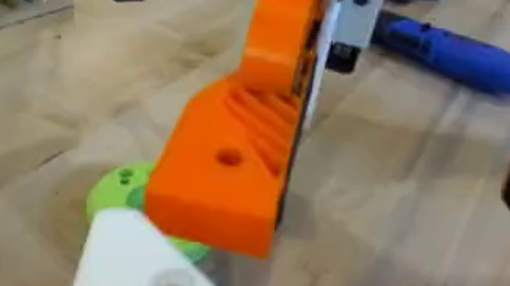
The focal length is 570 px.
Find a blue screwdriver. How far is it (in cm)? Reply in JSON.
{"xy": [471, 62], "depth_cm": 60.3}
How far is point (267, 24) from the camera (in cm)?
18.4
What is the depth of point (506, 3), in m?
0.86
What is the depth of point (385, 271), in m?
0.39
